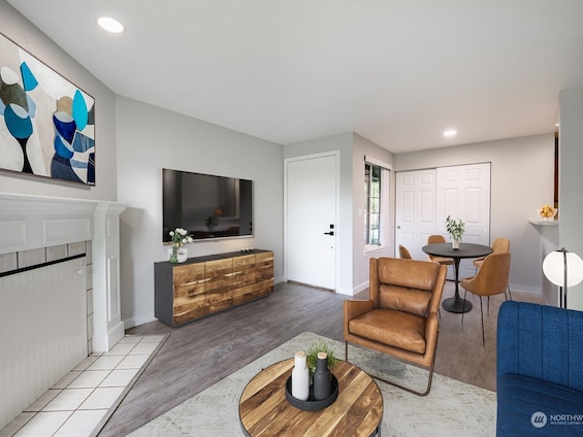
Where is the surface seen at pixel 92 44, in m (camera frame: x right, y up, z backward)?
(-1.52, 1.32, -1.96)

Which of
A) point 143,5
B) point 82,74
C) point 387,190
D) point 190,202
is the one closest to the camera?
point 143,5

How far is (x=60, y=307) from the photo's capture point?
197 cm

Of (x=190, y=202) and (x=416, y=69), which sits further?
(x=190, y=202)

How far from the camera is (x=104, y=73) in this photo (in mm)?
2353

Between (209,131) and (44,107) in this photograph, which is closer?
(44,107)

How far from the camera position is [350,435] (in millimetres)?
1102

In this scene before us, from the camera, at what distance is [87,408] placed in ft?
5.55

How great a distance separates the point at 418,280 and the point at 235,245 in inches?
104

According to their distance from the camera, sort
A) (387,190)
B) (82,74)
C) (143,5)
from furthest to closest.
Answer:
(387,190) → (82,74) → (143,5)

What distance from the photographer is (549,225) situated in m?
3.53

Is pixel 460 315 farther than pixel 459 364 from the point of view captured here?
Yes

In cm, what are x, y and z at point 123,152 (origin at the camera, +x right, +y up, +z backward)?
(-184, 73, -283)

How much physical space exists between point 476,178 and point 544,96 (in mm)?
2101

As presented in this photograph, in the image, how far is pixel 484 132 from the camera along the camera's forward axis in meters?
4.32

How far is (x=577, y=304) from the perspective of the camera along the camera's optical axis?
2800 millimetres

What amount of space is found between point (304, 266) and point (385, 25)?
367 cm

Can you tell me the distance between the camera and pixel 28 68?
1.69 m

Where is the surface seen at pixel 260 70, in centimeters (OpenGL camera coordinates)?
(-29, 133, -239)

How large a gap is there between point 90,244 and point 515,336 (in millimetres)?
3177

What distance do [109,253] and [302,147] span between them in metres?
3.40

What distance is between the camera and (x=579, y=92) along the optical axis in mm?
2860

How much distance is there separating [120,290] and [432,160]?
18.3 ft
